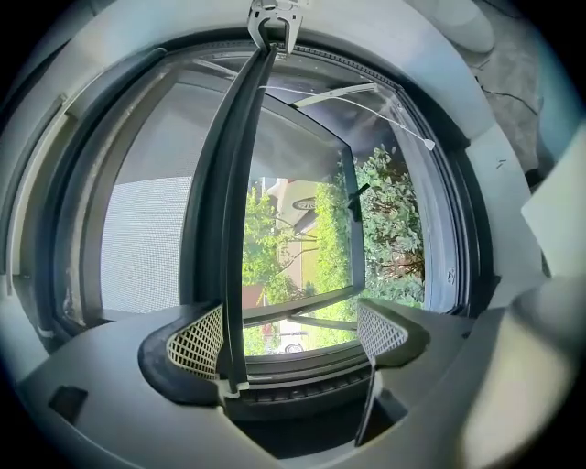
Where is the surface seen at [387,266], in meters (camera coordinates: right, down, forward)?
(0.380, 0.132, 0.498)

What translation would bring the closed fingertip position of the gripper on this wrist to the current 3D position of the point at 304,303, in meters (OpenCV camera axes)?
(0.018, 0.129, 0.229)

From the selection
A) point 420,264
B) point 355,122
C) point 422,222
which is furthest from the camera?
point 355,122

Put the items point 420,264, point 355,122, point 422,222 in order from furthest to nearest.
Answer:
point 355,122 → point 420,264 → point 422,222

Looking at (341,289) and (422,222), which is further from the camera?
(341,289)

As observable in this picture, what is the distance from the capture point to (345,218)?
1.842 feet

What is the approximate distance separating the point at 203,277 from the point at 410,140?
603 millimetres

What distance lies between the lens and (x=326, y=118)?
0.48 m

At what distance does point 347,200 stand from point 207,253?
581 mm

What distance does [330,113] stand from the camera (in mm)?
461

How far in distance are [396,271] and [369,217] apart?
0.884ft

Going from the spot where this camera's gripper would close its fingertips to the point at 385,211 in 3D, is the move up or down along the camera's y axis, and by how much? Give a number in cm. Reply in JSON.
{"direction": "up", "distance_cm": 15.1}

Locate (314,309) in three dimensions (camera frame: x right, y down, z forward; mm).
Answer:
(53, 201, 341)

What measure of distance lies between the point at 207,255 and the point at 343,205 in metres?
0.56

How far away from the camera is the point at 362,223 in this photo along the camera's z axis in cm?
52.5

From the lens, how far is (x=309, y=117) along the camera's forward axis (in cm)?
44.3

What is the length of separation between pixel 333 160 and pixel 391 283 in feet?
1.90

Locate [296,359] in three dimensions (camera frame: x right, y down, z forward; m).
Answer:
(0.003, 0.197, 0.173)

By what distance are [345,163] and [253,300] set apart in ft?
2.17

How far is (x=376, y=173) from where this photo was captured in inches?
22.39

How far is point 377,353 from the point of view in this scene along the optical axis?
7.0 centimetres

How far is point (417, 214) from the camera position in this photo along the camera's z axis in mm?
403

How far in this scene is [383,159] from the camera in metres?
0.53

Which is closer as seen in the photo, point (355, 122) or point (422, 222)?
point (422, 222)

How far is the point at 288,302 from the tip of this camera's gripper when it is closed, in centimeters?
25.6

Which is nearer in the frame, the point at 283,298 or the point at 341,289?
the point at 283,298
